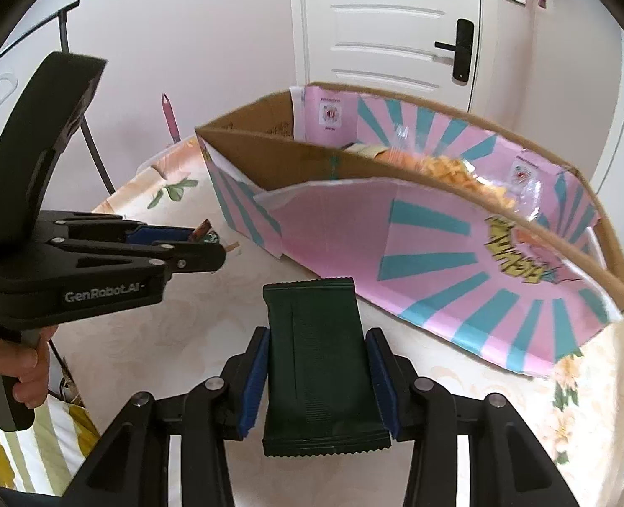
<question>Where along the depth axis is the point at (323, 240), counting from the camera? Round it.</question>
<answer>6 in</answer>
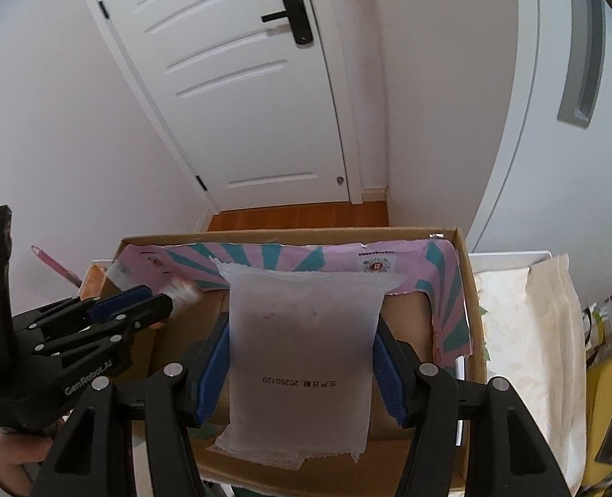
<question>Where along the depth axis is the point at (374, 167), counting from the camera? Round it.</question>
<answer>44 in</answer>
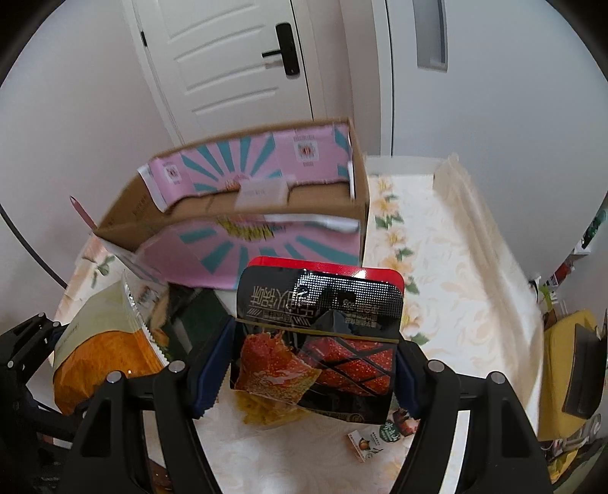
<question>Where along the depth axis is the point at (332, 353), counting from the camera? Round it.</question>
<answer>3 in</answer>
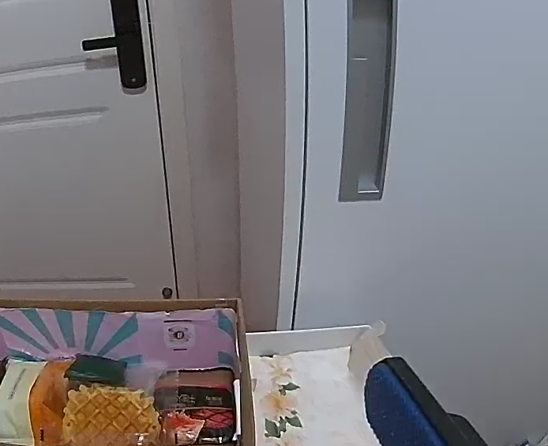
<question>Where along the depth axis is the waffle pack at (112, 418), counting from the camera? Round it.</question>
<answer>14 in</answer>
